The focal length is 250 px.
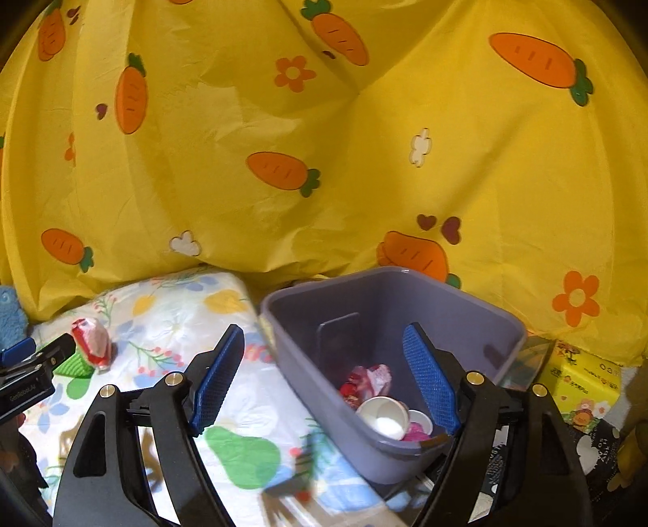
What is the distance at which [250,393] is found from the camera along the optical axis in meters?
0.240

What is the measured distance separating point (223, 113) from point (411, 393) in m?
0.638

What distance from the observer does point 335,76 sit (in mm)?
413

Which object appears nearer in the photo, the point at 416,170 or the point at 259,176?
the point at 416,170

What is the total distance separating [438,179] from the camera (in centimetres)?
35.7

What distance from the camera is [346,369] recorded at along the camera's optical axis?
1.226ft

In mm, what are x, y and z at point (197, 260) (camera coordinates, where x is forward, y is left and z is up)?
(497, 270, 11)

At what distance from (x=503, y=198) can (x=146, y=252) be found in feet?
2.048

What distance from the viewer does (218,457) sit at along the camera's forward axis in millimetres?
165

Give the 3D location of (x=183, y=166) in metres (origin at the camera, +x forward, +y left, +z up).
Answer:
(0.400, 0.267, 0.190)

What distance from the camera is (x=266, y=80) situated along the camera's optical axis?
1.298 feet

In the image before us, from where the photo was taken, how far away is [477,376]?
0.070 metres

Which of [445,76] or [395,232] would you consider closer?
[445,76]

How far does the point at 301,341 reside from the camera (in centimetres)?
31.8

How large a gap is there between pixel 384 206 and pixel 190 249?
39.2cm

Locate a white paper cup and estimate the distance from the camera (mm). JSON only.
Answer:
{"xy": [383, 417], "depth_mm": 271}

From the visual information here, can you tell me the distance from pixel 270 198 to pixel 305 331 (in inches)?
12.77

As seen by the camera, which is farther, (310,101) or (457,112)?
(310,101)
